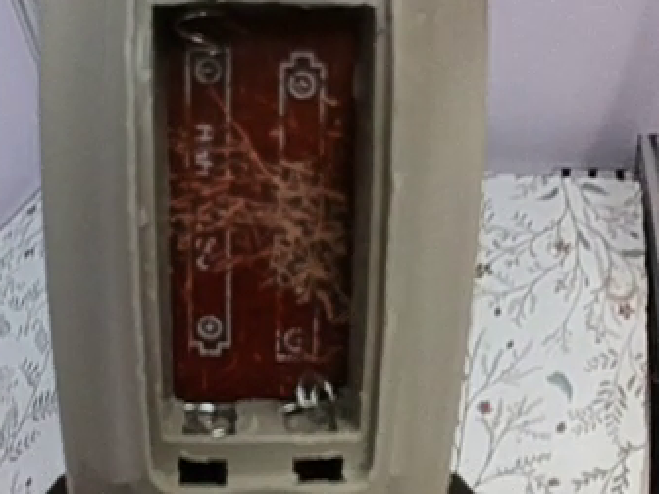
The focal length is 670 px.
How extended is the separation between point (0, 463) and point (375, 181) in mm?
521

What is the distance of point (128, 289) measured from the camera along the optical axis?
0.07 meters

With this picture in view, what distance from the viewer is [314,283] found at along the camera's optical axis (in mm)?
75

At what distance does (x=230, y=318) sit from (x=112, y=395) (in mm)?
16

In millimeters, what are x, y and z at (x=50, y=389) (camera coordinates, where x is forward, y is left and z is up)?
(535, 237, -128)

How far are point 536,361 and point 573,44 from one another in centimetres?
33.3

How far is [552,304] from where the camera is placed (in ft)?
1.72

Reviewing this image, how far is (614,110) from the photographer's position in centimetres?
66.2

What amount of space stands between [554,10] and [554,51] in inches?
1.74

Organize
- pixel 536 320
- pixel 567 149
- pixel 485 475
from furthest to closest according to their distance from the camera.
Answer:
1. pixel 567 149
2. pixel 536 320
3. pixel 485 475

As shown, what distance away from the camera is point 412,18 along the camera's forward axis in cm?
6.2

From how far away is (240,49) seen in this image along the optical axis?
67mm

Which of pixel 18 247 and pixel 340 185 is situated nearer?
pixel 340 185

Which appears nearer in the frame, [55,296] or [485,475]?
[55,296]

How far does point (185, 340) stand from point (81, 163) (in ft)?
0.08

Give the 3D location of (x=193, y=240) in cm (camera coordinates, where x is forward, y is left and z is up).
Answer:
(7.2, 1.5, 0.1)

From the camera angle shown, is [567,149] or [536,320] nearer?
[536,320]

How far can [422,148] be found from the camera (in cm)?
6.6

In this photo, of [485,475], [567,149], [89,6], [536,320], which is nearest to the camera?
[89,6]

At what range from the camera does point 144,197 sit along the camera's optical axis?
0.213 ft

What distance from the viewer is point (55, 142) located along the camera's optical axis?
0.210 ft

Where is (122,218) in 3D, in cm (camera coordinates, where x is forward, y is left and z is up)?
(6.5, 2.1, 0.3)

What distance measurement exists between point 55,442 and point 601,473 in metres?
0.40
